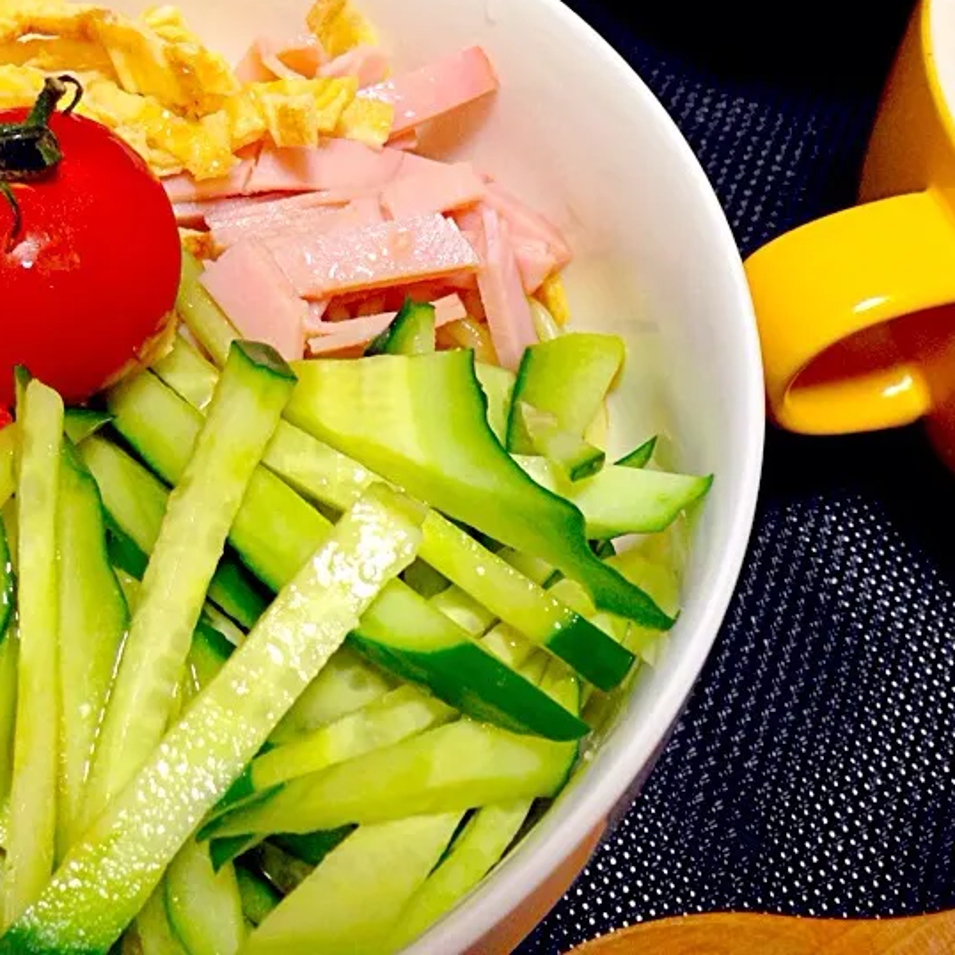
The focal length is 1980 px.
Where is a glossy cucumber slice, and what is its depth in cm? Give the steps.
Position in the image: (38, 652)
Edges: (11, 918), (38, 380)
Apparent size = √((38 − 11)² + (918 − 380)²) = 539 px
True size ≈ 4.9 cm
Distance = focal length × true size ÷ apparent size = 1980 × 4.9 ÷ 539 = 18.0 cm
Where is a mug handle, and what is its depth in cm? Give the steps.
Position in the image: (858, 300)
Edges: (776, 421), (936, 196)
Apparent size = √((936 − 776)² + (421 − 196)²) = 276 px
True size ≈ 2.7 cm
Distance = focal length × true size ÷ apparent size = 1980 × 2.7 ÷ 276 = 19.4 cm
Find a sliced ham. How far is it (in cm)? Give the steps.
Position in the image: (373, 256)
Edges: (231, 316), (469, 245)
Apparent size = √((469 − 231)² + (316 − 245)²) = 248 px
True size ≈ 2.7 cm
Distance = focal length × true size ÷ apparent size = 1980 × 2.7 ÷ 248 = 21.6 cm
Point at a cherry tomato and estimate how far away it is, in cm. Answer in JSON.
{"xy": [31, 260], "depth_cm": 18.9}
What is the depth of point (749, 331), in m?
0.194
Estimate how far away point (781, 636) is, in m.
0.219
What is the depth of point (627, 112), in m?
0.215
